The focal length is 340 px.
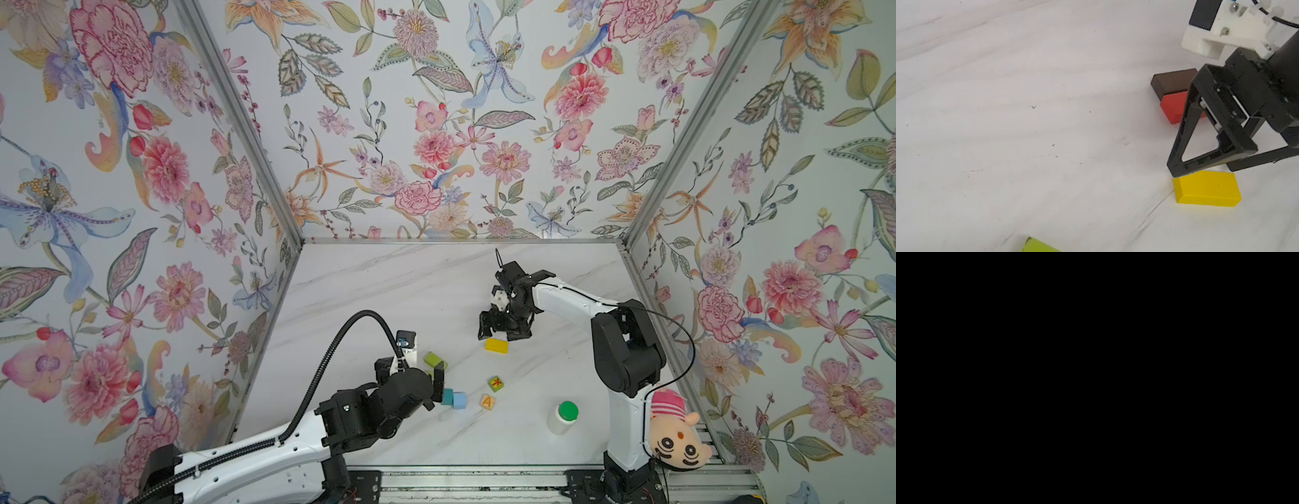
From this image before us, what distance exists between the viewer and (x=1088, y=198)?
32.2cm

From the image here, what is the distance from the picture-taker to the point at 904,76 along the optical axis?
0.372m

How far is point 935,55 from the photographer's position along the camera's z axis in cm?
40.0

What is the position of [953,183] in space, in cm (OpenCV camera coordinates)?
(-13.5, 5.0, 30.4)

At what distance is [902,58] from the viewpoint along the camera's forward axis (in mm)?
389

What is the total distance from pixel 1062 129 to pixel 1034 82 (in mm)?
71

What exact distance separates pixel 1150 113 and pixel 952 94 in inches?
8.77

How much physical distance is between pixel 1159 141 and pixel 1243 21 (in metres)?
0.131

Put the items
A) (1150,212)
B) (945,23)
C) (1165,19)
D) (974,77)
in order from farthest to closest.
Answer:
(1165,19) → (945,23) → (974,77) → (1150,212)

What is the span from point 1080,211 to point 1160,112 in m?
0.160

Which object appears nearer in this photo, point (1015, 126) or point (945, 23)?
point (1015, 126)

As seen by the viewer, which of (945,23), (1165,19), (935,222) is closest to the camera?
(935,222)

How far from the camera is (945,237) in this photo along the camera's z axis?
0.893 feet

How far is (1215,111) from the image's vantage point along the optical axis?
254 mm

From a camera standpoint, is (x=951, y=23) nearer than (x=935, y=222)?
No

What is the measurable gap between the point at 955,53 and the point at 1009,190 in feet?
0.621

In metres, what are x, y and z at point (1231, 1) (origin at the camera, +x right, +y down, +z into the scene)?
(0.112, -0.095, 0.316)

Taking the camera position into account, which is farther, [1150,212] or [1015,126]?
[1015,126]

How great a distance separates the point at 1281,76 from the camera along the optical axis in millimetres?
262

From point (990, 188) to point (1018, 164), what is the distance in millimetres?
36

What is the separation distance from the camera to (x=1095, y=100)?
404 mm

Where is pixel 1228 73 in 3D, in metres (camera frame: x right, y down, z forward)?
(0.095, -0.034, 0.267)

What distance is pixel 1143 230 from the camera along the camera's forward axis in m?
0.313
